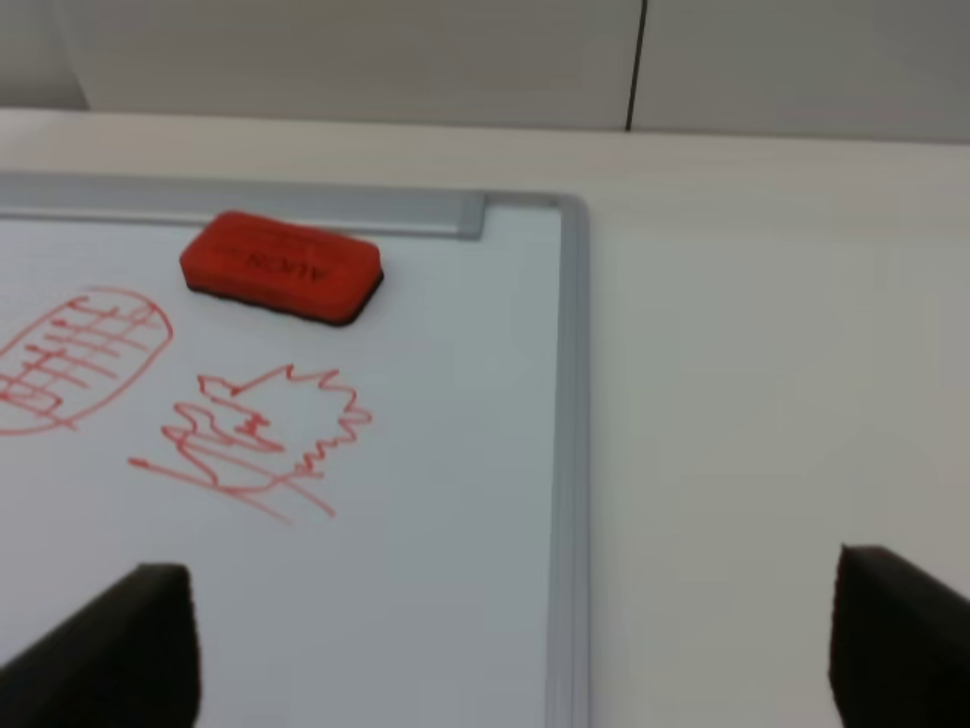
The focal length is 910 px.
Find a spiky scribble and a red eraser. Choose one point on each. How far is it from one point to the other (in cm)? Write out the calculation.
Spiky scribble: at (259, 440), depth ≈ 45.2 cm
Red eraser: at (284, 269), depth ≈ 50.9 cm
Gap across the image ≈ 9.1 cm
Depth gap = 50.9 − 45.2 = 5.7 cm
Total distance = √(gap across the image² + depth gap²) = √(9.1² + 5.7²) = 10.7 cm
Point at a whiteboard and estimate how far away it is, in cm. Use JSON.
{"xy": [572, 457], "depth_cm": 44.2}
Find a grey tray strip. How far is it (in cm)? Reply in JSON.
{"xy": [91, 191], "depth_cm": 59.1}
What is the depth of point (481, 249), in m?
0.548
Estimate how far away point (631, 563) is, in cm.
40.5
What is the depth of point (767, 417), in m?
0.458
